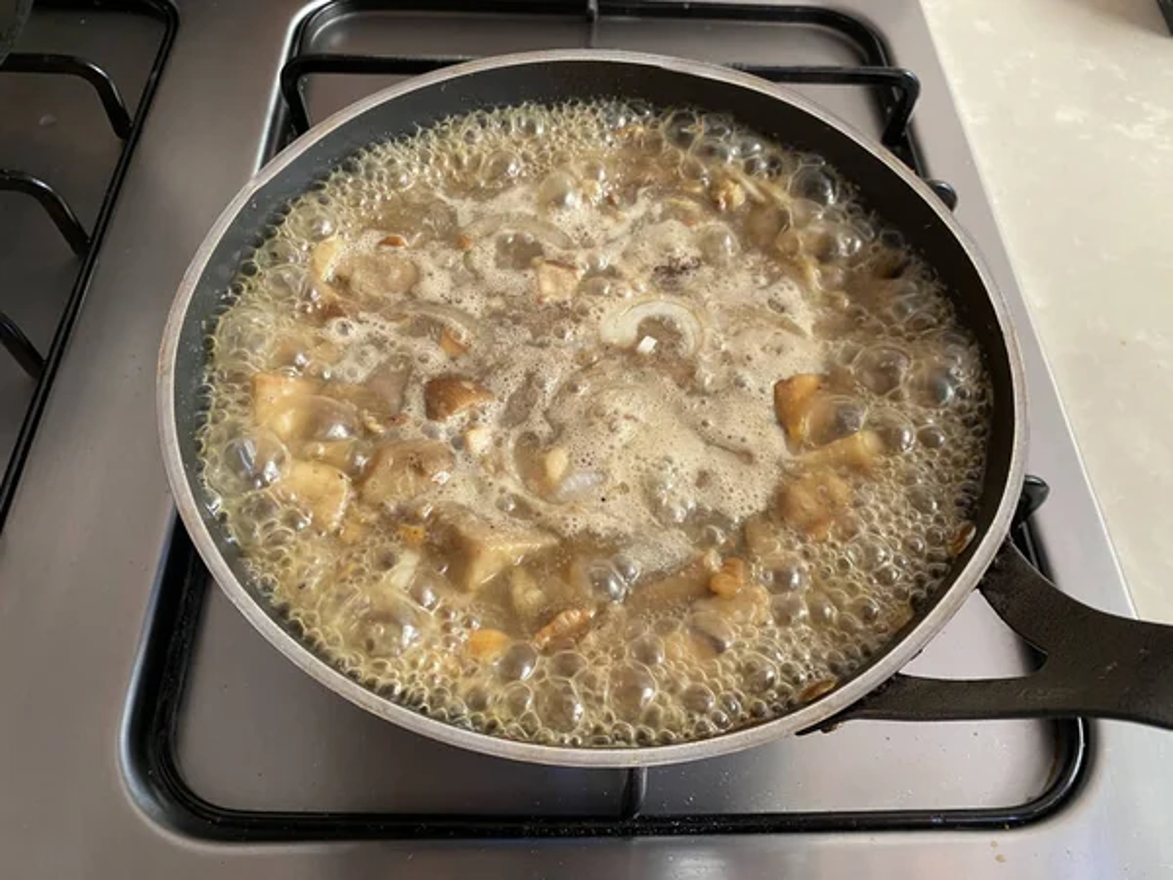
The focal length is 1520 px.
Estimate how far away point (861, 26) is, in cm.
69.9
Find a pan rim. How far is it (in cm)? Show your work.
Pixel: (585, 753)
Endpoints: (157, 384), (1007, 513)
Span in the image = sqrt((1007 - 157)^2 + (513 - 384)^2) = 860 px
Actual span ≈ 26.4 cm
Depth = focal length * actual span / span in the image = 1520 * 26.4 / 860 = 46.7 cm
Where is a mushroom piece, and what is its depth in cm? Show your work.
Pixel: (487, 546)
Endpoints: (442, 542), (556, 542)
Span in the image = 556 - 442 = 114 px
Actual span ≈ 3.9 cm
Depth = focal length * actual span / span in the image = 1520 * 3.9 / 114 = 52.0 cm
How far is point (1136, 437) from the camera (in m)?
0.61
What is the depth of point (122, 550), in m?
0.55
